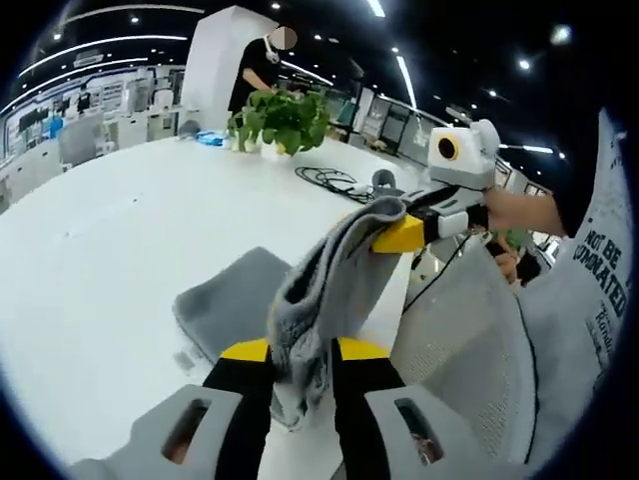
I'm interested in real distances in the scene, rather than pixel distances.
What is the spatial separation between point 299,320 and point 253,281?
186 millimetres

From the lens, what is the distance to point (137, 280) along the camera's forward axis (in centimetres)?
23.0

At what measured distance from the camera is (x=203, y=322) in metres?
0.206

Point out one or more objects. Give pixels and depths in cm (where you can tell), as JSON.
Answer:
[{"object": "potted green plant", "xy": [285, 120], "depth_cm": 61.8}, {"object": "grey towel", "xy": [324, 290]}, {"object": "white table", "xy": [110, 240]}]

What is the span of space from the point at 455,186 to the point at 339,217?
355mm

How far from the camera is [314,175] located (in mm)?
741

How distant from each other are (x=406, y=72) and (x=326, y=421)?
5.442 meters

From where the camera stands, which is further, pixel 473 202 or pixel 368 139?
pixel 368 139

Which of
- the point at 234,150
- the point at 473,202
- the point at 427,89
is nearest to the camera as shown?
the point at 473,202

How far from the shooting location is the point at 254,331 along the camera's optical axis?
0.222 m

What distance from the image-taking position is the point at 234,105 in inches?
51.75

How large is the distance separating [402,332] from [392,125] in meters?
6.449

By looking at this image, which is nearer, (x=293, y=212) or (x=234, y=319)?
(x=234, y=319)

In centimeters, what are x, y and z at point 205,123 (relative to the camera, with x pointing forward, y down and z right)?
(244.3, -174.3, -155.2)

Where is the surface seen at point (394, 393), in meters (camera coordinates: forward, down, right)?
(0.052, 0.048, 0.027)

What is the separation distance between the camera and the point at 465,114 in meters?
3.603

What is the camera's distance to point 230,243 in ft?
1.153

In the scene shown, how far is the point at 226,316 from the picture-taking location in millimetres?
225
